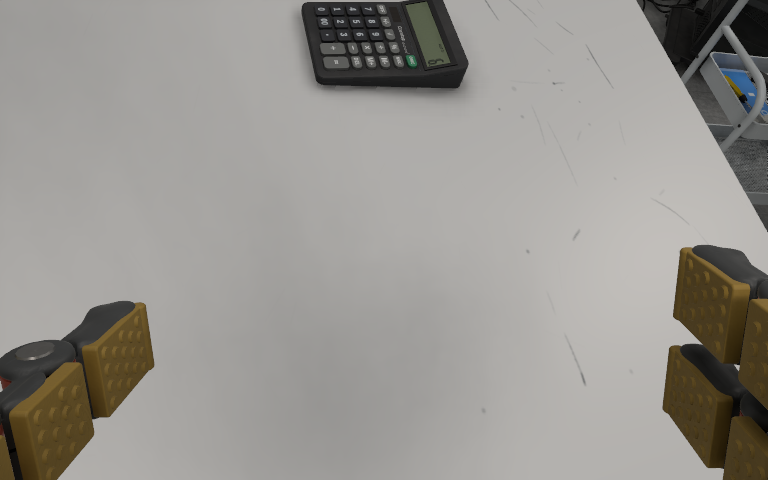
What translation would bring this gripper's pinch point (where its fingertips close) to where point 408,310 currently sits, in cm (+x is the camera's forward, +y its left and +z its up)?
(33.4, -1.3, -3.1)

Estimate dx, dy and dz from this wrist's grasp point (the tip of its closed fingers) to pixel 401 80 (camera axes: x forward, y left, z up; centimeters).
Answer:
(47.4, -1.2, 18.1)

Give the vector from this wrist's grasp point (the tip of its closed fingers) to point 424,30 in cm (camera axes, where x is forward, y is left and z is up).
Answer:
(51.0, -3.7, 24.1)

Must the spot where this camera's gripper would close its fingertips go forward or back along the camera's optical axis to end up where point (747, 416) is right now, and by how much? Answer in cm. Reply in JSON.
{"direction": "back", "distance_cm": 3.4}

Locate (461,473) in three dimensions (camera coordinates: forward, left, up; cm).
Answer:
(43.5, -5.2, -15.6)

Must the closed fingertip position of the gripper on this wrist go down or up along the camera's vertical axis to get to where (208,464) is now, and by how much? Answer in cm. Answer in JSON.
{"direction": "down", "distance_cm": 11.6}

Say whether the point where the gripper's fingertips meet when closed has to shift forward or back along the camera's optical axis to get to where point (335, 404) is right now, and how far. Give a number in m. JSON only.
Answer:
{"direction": "forward", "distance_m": 0.277}

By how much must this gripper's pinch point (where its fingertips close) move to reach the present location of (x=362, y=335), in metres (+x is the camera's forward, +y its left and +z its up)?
(0.313, 0.021, -0.047)

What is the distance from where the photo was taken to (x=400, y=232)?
544 millimetres

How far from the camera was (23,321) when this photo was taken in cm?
43.1

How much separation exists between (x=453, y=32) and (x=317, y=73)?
15.6 cm

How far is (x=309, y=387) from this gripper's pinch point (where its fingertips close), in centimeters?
29.6

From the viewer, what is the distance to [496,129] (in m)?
0.65

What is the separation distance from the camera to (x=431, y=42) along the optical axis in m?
0.67

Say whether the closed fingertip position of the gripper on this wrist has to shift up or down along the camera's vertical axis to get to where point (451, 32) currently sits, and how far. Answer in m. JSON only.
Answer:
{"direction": "up", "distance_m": 0.238}

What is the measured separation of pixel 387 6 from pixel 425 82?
11.1 centimetres

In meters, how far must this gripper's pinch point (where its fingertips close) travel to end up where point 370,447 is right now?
0.29

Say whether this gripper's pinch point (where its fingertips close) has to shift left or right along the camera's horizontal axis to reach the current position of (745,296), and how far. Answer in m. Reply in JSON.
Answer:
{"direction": "right", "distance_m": 0.068}

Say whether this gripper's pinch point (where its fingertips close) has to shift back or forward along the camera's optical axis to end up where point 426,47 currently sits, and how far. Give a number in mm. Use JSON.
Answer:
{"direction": "forward", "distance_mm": 496}
